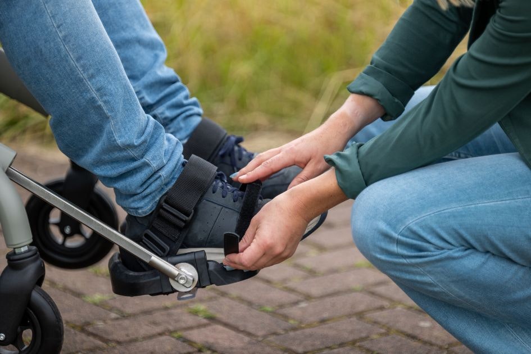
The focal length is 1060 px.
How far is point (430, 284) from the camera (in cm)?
137.6
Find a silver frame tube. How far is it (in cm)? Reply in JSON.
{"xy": [98, 227], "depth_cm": 145.9}
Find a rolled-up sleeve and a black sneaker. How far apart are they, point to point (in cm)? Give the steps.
Rolled-up sleeve: pixel (348, 170), depth ≈ 139.0 cm
Black sneaker: pixel (196, 216), depth ≈ 150.3 cm
Difference across the image ≈ 21.4 cm
Depth difference = 150.3 - 139.0 = 11.3 cm
Straight-line distance = √(difference across the image² + depth difference²) = √(21.4² + 11.3²) = 24.2 cm
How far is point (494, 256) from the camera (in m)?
1.358
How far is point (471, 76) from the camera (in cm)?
130.9
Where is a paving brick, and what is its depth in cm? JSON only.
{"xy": [145, 325], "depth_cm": 175.1}
